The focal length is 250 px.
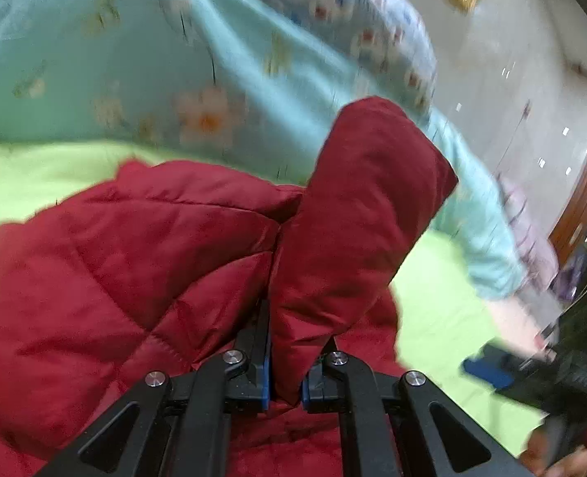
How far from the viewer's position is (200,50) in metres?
0.242

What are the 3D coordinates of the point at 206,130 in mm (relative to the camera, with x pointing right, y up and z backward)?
(-123, 156, -326)

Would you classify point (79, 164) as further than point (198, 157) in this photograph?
No

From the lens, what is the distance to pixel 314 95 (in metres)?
0.351

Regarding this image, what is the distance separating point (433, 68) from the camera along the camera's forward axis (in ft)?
1.340

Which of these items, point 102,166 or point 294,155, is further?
point 294,155

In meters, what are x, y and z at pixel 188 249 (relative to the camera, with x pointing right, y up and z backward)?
(-0.049, -0.005, -0.111)

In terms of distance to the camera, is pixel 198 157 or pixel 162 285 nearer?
pixel 162 285

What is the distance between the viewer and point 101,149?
0.860 feet

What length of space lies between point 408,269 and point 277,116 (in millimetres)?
373

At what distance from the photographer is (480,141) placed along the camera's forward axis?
840 millimetres

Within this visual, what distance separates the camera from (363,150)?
76 mm

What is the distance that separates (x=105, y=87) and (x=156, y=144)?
0.123 metres

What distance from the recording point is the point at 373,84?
1.348 feet

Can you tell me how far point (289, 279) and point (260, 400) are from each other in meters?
0.039

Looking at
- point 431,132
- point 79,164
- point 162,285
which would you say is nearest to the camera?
point 162,285

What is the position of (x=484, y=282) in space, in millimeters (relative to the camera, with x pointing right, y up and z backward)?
(664, -148, -690)

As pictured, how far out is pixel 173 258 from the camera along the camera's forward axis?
0.109 m

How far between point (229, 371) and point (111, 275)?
0.081 m

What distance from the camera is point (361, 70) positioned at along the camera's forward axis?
38.5cm

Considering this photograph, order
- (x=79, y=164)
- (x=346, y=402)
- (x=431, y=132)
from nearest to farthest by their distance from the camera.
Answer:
(x=346, y=402), (x=79, y=164), (x=431, y=132)

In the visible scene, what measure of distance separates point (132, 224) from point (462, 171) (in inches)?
31.93

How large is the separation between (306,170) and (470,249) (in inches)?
25.13
